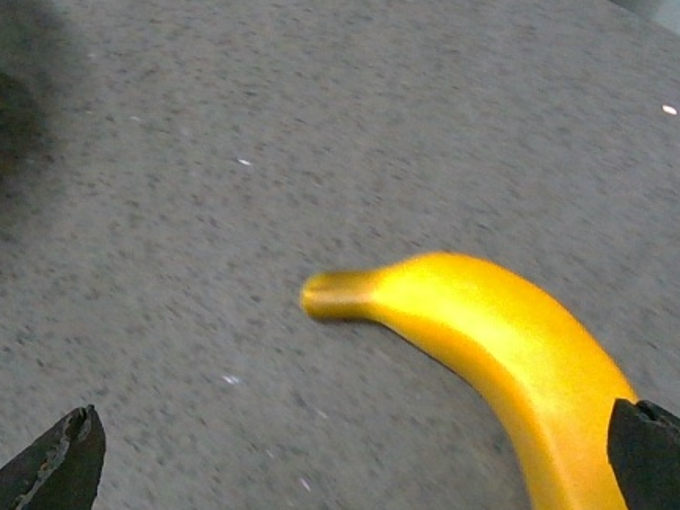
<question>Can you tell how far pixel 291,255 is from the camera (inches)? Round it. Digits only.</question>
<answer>10</answer>
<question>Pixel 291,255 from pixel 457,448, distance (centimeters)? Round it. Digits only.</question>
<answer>9</answer>
